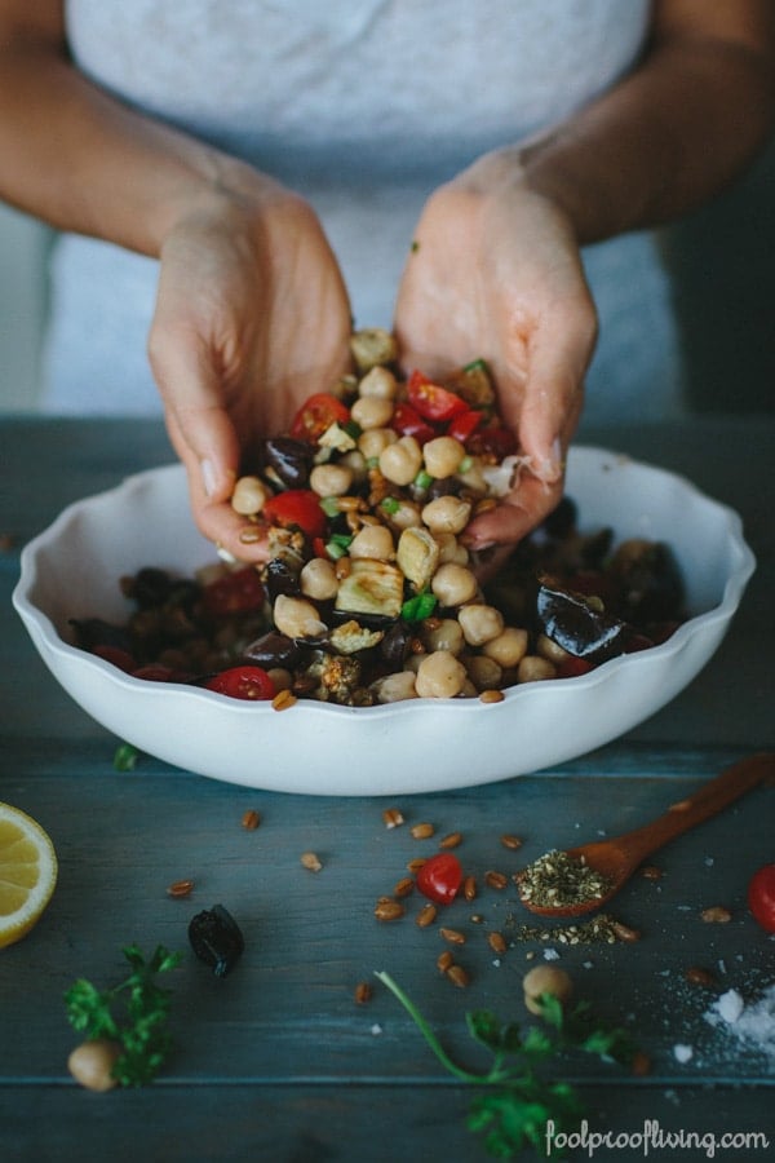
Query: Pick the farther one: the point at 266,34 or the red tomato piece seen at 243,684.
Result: The point at 266,34 is farther.
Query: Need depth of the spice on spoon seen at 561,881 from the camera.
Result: Roughly 69.8cm.
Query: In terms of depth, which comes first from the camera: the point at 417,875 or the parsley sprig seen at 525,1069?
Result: The parsley sprig seen at 525,1069, by the look of it.
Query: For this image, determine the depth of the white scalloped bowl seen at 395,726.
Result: Maybe 68.7cm.
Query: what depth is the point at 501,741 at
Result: The point at 501,741 sits about 70.5cm away.
